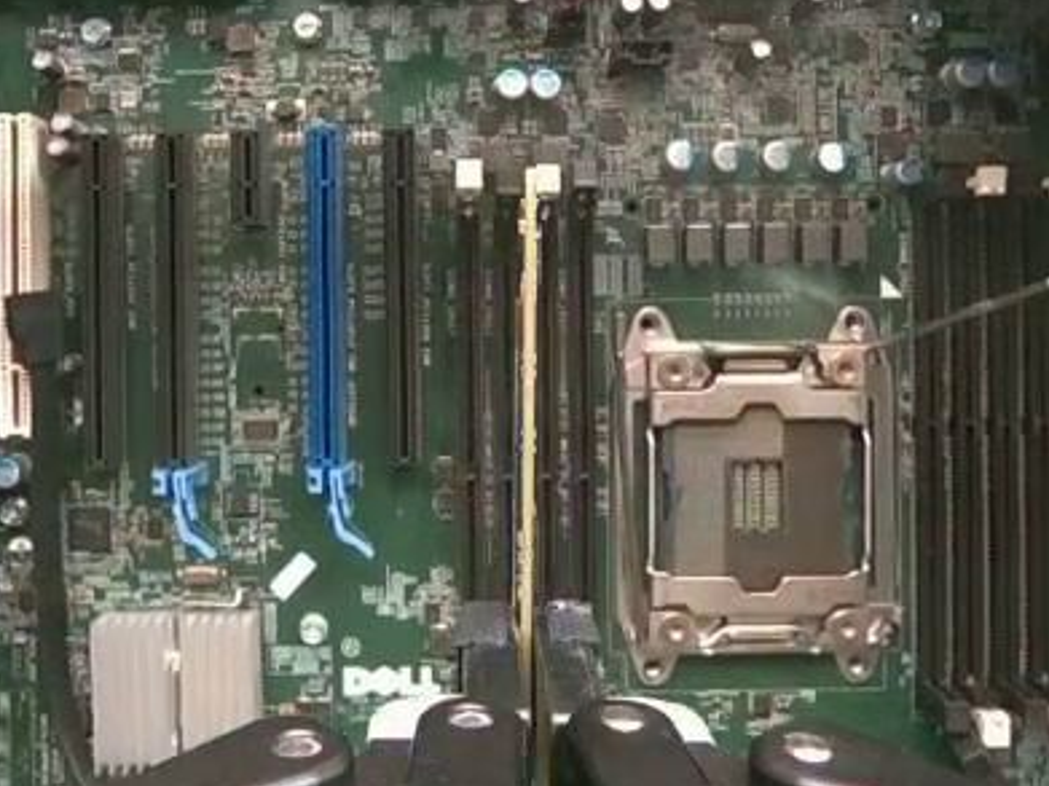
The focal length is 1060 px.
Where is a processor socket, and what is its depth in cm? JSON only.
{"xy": [757, 470], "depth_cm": 28.8}
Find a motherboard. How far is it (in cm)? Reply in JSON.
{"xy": [478, 285], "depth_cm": 28.7}
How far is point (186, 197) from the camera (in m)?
0.28
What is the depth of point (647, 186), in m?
0.29
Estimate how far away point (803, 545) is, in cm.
28.7
